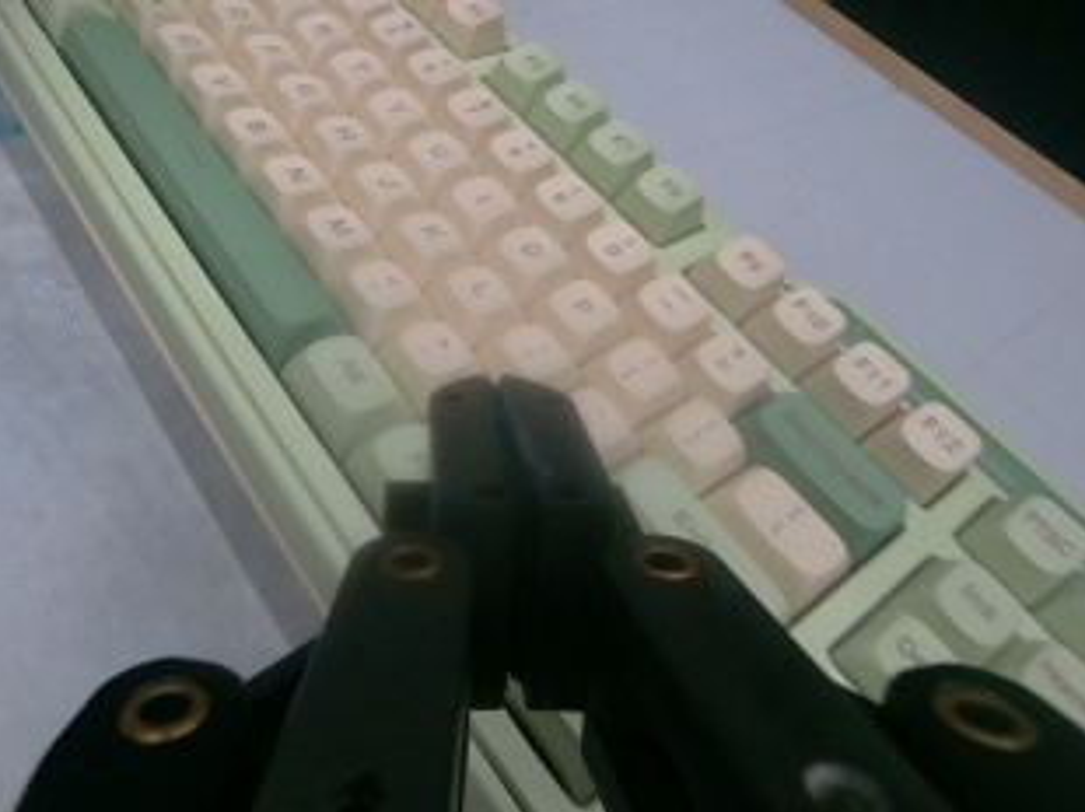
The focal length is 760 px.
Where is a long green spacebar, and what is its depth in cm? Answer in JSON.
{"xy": [281, 306], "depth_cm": 15.1}
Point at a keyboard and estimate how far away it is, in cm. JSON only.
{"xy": [386, 215], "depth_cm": 17.5}
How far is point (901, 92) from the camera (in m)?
0.364
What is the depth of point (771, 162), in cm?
29.4
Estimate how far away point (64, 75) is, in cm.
18.8
